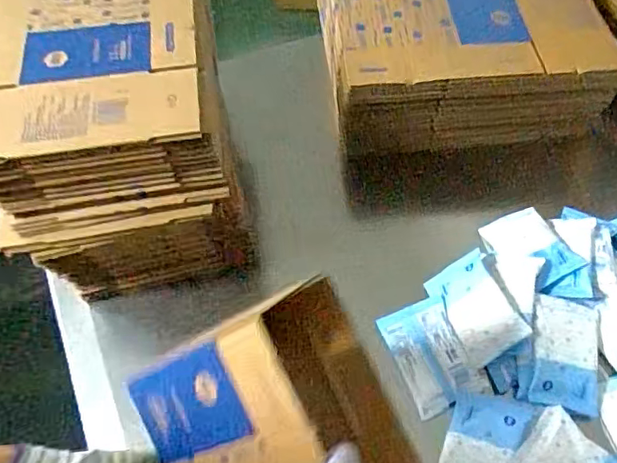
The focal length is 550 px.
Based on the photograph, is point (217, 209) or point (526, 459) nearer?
point (526, 459)

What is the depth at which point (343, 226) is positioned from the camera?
1.049 m

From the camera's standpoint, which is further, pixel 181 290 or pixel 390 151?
pixel 390 151

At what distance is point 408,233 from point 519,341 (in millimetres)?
429

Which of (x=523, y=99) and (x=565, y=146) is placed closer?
(x=523, y=99)

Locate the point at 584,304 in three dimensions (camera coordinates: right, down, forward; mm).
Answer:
(359, 96, 667)

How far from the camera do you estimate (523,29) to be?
2.645 ft

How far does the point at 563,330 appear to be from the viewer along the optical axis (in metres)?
0.646

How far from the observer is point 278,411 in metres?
0.397

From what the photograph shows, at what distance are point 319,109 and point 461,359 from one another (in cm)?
50.7

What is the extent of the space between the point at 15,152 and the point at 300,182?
19.00 inches

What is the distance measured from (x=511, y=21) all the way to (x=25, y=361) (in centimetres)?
207.6

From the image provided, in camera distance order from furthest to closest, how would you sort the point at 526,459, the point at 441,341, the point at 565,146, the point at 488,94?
1. the point at 565,146
2. the point at 488,94
3. the point at 441,341
4. the point at 526,459

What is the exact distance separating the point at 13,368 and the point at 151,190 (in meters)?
1.887

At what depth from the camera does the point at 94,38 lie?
698 mm

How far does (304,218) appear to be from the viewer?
104.2 cm

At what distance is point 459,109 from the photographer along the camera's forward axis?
81.4 cm

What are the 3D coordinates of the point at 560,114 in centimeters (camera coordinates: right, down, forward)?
(39.8, -18.5, 81.3)

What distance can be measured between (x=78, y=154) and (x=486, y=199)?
0.657 m

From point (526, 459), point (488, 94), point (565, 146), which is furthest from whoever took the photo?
point (565, 146)

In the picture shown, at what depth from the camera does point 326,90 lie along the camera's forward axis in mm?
944

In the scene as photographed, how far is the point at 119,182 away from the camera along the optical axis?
0.632 meters

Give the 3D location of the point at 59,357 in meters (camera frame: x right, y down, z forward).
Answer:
(-0.904, 0.472, 2.291)
